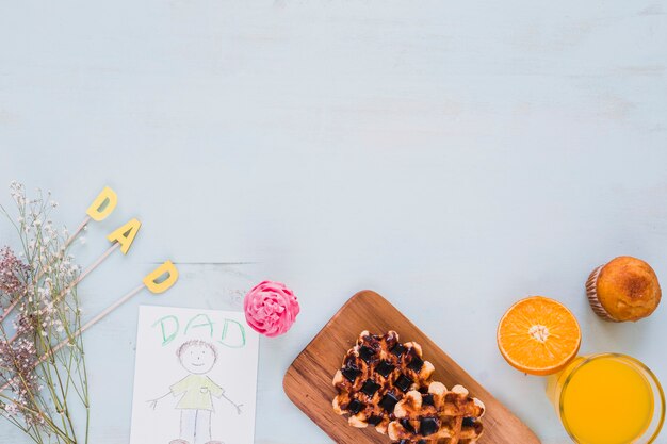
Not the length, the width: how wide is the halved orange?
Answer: 73 millimeters.
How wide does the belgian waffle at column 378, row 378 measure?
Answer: 87 millimeters.
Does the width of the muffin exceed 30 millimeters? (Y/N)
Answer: Y.
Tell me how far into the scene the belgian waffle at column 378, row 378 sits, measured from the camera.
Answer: 927 millimeters.
